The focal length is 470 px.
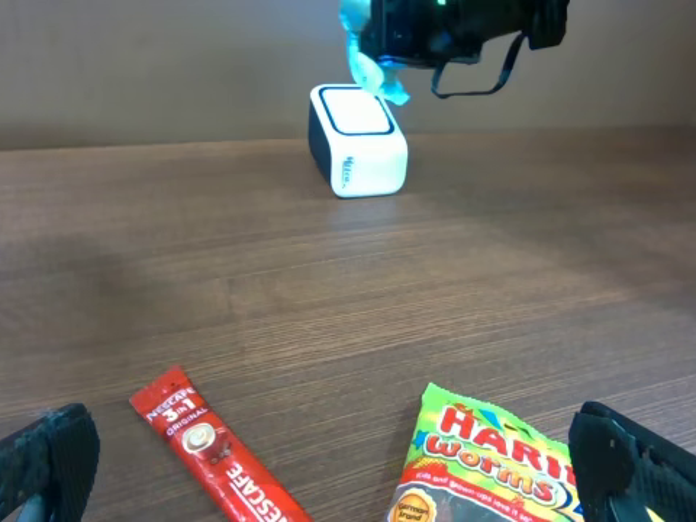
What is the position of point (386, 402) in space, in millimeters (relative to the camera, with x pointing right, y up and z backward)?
(25, -91, -304)

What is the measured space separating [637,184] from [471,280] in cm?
37.8

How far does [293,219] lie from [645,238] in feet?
1.27

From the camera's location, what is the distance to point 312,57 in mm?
586

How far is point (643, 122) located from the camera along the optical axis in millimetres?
860

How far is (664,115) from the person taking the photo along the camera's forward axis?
2.852 ft

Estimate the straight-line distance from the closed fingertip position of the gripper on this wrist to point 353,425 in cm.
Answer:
20.3

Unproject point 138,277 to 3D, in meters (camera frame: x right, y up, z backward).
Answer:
(-0.168, -0.013, -0.373)

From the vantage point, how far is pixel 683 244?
520 mm

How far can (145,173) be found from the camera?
51.3 cm

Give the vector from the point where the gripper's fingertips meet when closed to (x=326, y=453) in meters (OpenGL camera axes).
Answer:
(-0.009, -0.077, -0.174)

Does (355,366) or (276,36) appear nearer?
(355,366)

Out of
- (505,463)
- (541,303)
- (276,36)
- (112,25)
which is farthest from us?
(276,36)

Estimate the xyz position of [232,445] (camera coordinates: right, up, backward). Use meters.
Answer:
(-0.063, -0.101, -0.256)

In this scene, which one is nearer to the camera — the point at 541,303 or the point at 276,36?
the point at 541,303

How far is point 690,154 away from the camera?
764 mm

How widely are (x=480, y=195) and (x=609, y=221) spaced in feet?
0.49

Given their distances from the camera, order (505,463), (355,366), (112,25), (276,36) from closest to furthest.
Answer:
(505,463)
(355,366)
(112,25)
(276,36)

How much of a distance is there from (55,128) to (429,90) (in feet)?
1.58

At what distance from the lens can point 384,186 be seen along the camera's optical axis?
20.46 inches

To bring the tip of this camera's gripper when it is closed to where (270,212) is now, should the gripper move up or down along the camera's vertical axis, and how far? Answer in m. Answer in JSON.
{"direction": "up", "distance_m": 0.083}

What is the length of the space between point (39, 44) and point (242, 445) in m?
0.47

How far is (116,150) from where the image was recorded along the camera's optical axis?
55.0cm

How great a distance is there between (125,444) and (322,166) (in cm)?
35.3

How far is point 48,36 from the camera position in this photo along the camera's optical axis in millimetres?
477

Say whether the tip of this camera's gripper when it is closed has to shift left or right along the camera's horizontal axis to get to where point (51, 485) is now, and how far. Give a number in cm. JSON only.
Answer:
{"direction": "left", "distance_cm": 4.9}

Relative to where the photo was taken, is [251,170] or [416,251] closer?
[416,251]
